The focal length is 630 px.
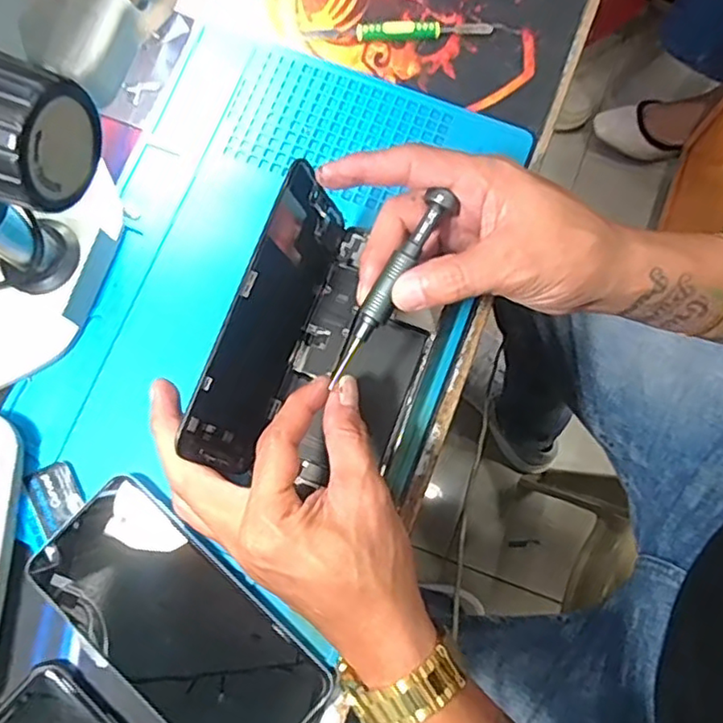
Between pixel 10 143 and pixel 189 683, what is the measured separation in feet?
2.385

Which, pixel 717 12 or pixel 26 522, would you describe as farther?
pixel 717 12

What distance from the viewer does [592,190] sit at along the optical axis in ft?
3.956

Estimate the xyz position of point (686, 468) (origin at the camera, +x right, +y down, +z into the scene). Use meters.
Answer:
(0.274, 0.090, 0.524)

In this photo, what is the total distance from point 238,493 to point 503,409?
0.661 metres

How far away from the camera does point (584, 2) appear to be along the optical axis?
1.409ft

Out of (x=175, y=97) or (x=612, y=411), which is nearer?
(x=175, y=97)

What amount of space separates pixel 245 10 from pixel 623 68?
1021mm

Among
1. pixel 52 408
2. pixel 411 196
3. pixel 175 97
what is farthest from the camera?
pixel 175 97

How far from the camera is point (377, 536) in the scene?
11.36 inches

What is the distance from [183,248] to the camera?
393mm

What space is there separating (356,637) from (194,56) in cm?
36.8

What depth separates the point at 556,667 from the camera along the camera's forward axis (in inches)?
19.41

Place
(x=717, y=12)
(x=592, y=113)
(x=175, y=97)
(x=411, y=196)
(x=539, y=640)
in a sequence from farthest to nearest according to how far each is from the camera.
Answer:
(x=592, y=113) → (x=717, y=12) → (x=539, y=640) → (x=175, y=97) → (x=411, y=196)

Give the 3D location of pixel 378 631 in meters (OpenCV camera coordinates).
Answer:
(0.008, 0.123, 0.283)

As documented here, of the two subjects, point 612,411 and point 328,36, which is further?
point 612,411

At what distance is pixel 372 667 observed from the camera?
287 mm

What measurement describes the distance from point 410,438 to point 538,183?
0.151 m

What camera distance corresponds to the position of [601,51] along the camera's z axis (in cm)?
120.4

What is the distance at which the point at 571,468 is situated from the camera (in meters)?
0.992

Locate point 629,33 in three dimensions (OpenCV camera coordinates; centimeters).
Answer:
(52.7, -64.2, 126.6)

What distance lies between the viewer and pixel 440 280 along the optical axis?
0.975 feet

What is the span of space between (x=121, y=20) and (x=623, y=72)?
3.791 ft
